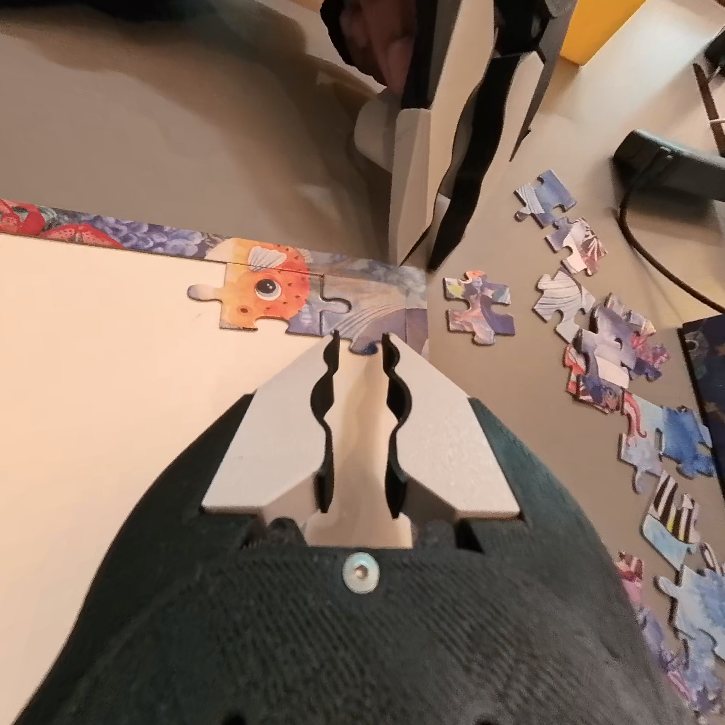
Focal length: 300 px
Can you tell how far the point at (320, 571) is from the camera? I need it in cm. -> 5.0 centimeters
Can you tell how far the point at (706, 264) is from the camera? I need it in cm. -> 26.4 centimeters
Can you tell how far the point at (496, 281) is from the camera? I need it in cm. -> 19.7 centimeters
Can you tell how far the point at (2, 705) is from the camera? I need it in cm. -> 9.7 centimeters
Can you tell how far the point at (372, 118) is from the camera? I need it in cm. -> 14.8 centimeters
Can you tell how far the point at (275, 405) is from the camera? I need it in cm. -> 9.0 centimeters
